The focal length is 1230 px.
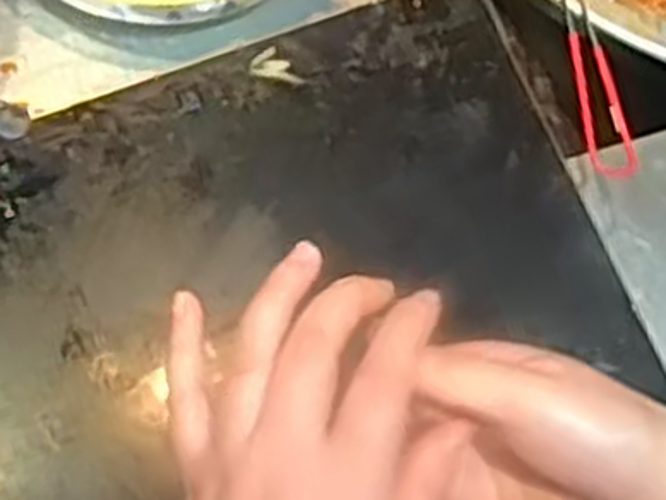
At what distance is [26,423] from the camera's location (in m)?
0.610

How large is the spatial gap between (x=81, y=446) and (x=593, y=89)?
12.73 inches

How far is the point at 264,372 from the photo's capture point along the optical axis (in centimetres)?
40.4

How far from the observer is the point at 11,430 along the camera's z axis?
0.608m

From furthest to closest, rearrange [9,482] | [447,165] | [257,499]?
[447,165] > [9,482] > [257,499]

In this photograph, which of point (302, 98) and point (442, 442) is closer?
point (442, 442)

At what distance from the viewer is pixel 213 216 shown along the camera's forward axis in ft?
2.151

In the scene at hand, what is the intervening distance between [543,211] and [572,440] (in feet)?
0.930

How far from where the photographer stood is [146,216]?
0.651 meters

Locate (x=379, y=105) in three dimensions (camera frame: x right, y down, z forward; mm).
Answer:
(25, -79, 680)

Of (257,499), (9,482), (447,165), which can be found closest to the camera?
(257,499)

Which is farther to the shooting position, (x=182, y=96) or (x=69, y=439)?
(x=182, y=96)

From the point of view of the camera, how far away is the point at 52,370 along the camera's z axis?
2.038 feet

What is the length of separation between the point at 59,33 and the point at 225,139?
124 millimetres

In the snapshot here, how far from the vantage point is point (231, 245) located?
651mm

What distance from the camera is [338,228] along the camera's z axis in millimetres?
656

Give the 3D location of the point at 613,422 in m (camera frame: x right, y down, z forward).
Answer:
(0.093, 0.057, 0.410)

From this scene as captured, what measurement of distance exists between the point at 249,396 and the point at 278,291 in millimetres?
37

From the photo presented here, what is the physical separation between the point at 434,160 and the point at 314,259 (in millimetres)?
265

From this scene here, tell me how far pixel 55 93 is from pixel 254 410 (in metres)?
0.357

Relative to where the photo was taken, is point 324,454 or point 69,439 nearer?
point 324,454

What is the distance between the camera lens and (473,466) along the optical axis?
44.8 centimetres

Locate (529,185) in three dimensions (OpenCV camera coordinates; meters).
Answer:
(0.107, -0.035, 0.679)
